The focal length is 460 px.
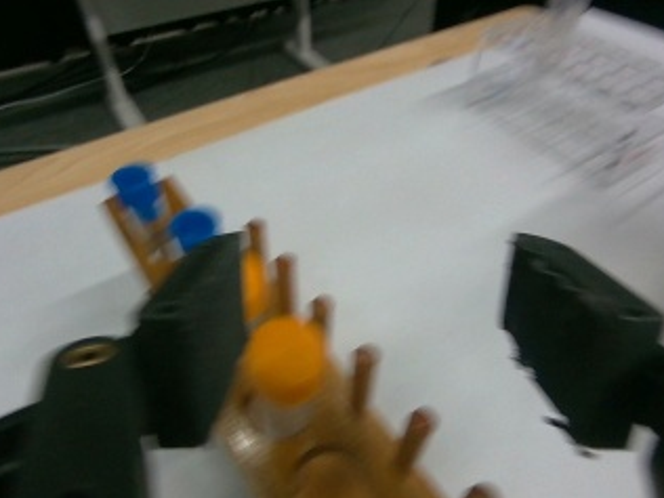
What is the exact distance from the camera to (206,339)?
7.5 centimetres

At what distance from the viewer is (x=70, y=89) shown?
5.626ft

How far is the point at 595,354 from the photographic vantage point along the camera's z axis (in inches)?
2.73

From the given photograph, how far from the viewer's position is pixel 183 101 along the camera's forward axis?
1675 mm

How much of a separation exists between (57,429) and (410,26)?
2394 mm

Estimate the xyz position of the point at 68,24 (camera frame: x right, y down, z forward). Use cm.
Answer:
(-105.4, -89.9, 181.8)

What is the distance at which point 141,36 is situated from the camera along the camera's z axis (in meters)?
1.936

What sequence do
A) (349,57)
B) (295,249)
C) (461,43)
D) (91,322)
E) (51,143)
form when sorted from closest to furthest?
(91,322), (295,249), (461,43), (51,143), (349,57)

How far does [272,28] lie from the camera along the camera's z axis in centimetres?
211.9

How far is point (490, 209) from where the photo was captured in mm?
343

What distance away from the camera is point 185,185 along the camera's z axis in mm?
360

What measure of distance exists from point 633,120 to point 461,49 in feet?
1.037

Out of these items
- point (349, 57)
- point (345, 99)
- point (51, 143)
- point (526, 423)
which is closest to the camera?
point (526, 423)

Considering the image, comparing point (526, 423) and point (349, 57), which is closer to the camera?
point (526, 423)

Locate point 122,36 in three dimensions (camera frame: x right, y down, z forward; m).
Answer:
(-0.864, -0.877, 1.882)

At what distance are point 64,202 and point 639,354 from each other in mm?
378

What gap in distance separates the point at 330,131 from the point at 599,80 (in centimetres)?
21.6

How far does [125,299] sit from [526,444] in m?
0.241

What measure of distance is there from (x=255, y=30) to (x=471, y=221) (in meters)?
2.080

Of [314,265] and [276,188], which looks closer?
[314,265]

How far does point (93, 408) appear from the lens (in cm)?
5.7

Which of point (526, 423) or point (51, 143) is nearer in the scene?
point (526, 423)

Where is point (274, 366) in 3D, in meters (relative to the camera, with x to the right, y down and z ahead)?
(-0.015, 0.030, 0.116)
